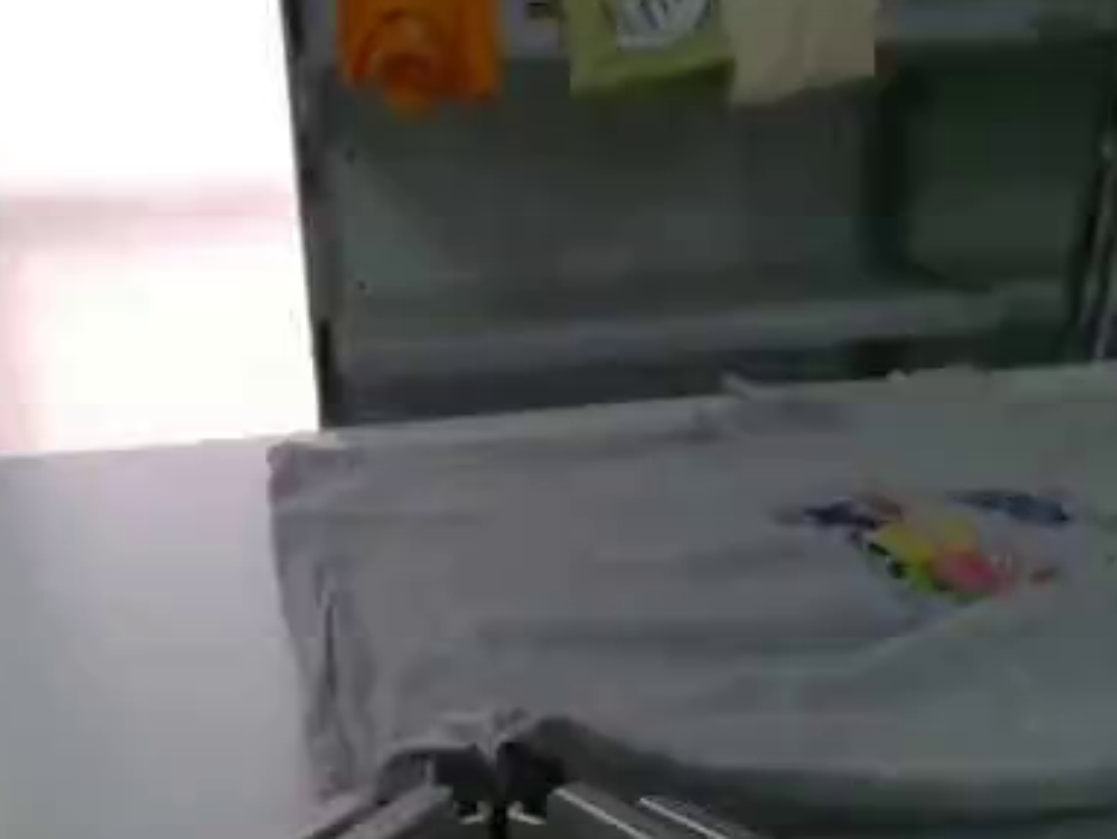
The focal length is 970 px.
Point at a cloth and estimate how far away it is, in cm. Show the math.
Pixel: (419, 27)
Edges: (340, 48), (498, 48)
Apparent size = 498 - 340 = 158 px
Actual size ≈ 17.8 cm
Depth = focal length × actual size / apparent size = 970 × 17.8 / 158 = 109.3 cm
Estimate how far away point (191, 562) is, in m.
0.484
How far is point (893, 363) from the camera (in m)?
1.588
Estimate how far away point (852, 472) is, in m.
0.548
